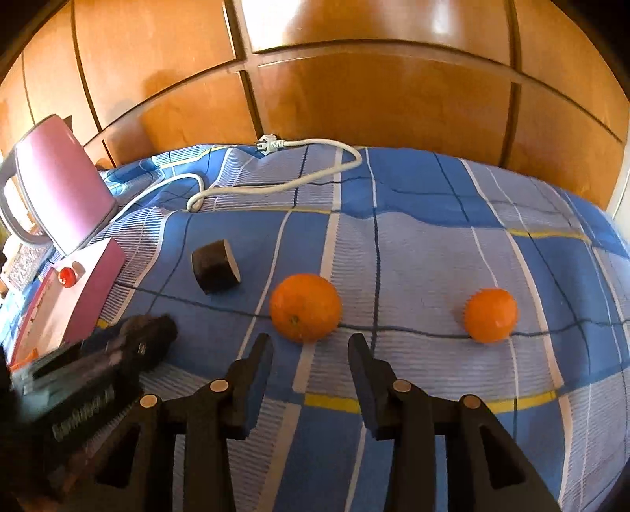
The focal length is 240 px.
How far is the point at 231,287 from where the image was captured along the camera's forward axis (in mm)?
169

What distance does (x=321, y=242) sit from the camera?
18.6cm

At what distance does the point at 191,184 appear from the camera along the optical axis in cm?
30.8

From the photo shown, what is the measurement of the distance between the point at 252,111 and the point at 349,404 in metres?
0.38

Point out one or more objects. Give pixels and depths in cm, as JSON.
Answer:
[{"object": "larger orange", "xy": [306, 307], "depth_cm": 12.0}]

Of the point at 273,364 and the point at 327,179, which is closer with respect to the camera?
the point at 273,364

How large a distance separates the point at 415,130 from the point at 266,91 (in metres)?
0.22

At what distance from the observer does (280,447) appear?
0.10m

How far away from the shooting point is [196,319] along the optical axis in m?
0.16

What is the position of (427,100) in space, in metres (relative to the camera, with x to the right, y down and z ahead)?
(0.160, -0.235, 0.235)

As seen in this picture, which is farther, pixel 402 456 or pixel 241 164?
pixel 241 164

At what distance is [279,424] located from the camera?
107mm

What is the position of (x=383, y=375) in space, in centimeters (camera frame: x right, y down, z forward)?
(2.8, 3.9, 8.5)

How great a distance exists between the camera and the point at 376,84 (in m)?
0.24

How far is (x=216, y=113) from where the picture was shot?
29.9cm

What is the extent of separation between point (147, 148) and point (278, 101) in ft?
0.93

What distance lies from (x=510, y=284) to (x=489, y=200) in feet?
0.39

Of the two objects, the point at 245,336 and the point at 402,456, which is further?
the point at 245,336
